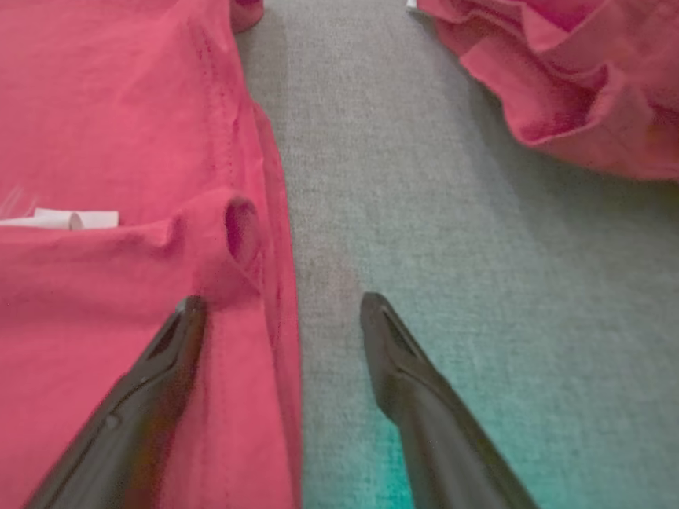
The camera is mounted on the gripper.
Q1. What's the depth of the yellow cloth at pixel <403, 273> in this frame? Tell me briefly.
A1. I don't see a yellow cloth.

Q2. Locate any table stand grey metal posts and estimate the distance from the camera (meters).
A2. I can't tell, because I don't see any table stand grey metal posts.

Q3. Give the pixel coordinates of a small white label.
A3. <75, 217>

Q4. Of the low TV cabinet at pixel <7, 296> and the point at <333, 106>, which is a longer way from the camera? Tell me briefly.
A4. I can't find the low TV cabinet in this picture.

